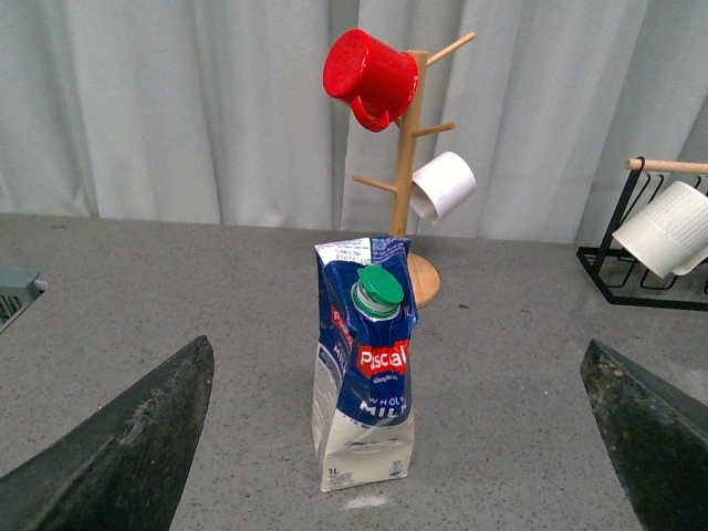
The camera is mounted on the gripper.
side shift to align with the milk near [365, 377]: left: 0.1 in
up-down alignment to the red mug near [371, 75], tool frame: up: 0.8 in
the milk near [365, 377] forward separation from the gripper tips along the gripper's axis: 4.8 in
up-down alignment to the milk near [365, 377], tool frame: down: 4.8 in
